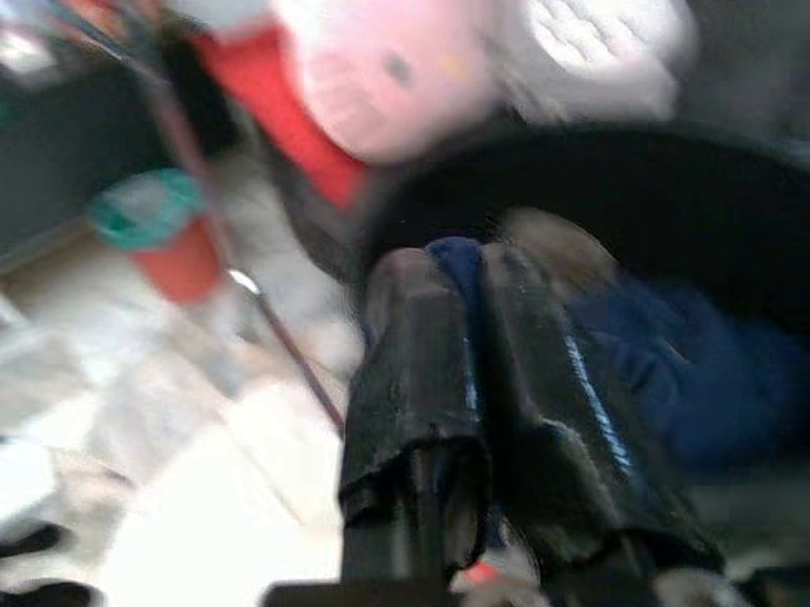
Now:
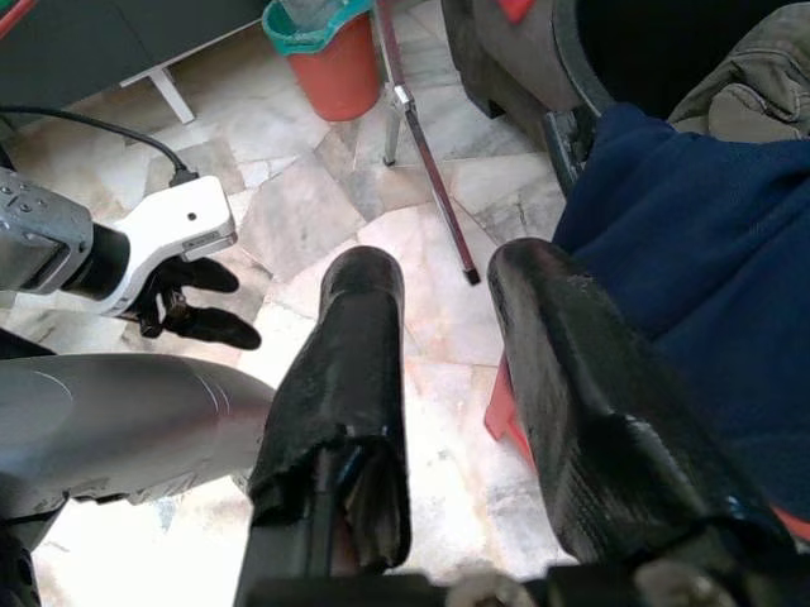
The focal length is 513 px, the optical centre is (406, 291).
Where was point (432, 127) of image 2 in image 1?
[283, 296]
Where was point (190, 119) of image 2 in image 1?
[22, 322]
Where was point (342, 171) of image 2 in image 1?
[198, 353]
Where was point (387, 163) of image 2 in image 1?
[245, 338]
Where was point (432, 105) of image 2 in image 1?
[280, 276]
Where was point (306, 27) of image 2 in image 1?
[145, 222]
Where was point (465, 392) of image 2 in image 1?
hidden
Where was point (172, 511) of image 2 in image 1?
out of view
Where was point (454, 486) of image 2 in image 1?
out of view
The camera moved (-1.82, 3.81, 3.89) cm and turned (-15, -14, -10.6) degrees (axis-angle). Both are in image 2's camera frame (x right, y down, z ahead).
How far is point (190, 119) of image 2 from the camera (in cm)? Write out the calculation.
In image 1: (22, 322)
Lens distortion: small
Without the rotation = (22, 322) rotated by (15, 14, 10.6) degrees = (194, 137)
Disparity in y = 137 - 119 = 18 px
Pixels from centre = 137 - 291 = -154 px
Depth = (focal length · move down - pixels from centre · move ahead) / disparity = (513 · 3.81 - (-154) · 3.89) / 18 = (1954.53 - (-599.06)) / 18 = 2553.59 / 18 = 141.9 cm
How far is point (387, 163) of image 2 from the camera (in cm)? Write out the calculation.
In image 1: (245, 338)
Lens distortion: small
Without the rotation = (245, 338) rotated by (15, 14, 10.6) degrees = (380, 185)
Disparity in y = 185 - 163 = 22 px
Pixels from centre = 185 - 291 = -106 px
Depth = (focal length · move down - pixels from centre · move ahead) / disparity = (513 · 3.81 - (-106) · 3.89) / 22 = (1954.53 - (-412.34)) / 22 = 2366.87 / 22 = 107.6 cm
